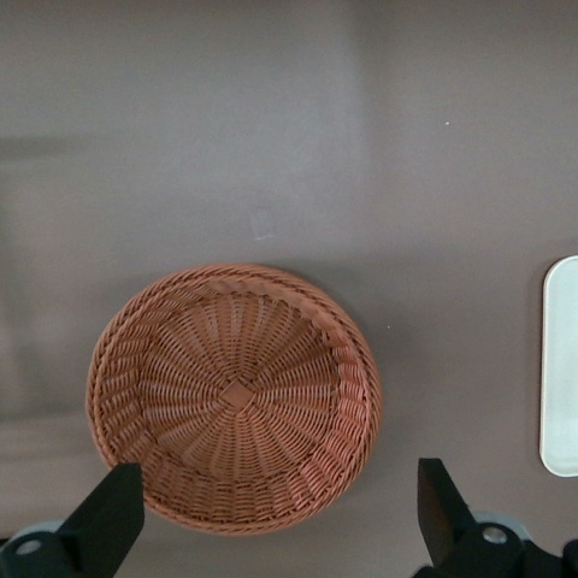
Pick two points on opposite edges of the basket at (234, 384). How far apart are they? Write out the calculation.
Real size ≈ 29.0 cm
Opposite edges: (138, 294), (332, 500)
Apparent size = √((332 − 138)² + (500 − 294)²) = 283 px
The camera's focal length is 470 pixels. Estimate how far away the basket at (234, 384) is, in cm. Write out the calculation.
Depth = focal length × real size ÷ apparent size = 470 × 29.0 ÷ 283 = 48.2 cm
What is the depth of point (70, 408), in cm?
52.4
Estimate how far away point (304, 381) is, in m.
0.51
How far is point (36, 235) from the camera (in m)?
0.49
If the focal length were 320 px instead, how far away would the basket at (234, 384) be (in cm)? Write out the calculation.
Depth = focal length × real size ÷ apparent size = 320 × 29.0 ÷ 283 = 32.8 cm
